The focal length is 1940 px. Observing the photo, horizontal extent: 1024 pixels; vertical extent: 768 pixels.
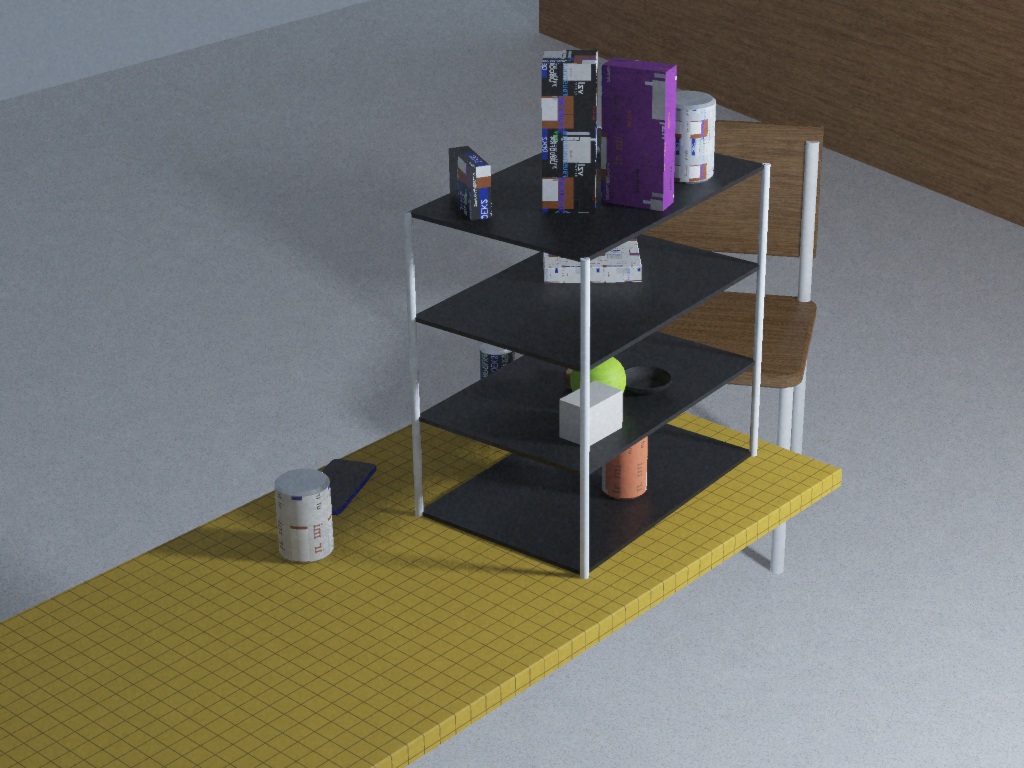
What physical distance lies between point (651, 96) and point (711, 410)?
7.770 feet

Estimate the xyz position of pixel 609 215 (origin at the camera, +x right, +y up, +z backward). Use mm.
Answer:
(126, 218, -2509)

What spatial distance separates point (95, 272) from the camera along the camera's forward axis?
5.638 m

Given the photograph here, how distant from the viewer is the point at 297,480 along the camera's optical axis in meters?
2.591

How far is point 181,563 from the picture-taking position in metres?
2.614

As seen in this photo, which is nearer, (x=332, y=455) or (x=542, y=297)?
(x=542, y=297)

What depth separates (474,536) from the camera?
8.757 feet

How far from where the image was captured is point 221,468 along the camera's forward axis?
4528 mm

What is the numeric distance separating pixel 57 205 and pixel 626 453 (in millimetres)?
3859

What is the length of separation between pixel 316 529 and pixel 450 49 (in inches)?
210.80

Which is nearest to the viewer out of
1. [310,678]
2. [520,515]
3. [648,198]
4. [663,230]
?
[310,678]

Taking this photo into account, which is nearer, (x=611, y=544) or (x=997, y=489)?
(x=611, y=544)

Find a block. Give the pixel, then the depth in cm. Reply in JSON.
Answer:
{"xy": [599, 413], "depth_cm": 256.8}

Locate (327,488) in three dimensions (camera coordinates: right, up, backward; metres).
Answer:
(-0.246, -0.139, -2.583)

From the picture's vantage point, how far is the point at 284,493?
2.566 m

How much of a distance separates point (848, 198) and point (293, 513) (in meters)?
3.864

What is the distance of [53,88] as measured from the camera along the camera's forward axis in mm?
7311

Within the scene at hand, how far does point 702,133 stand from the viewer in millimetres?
2582
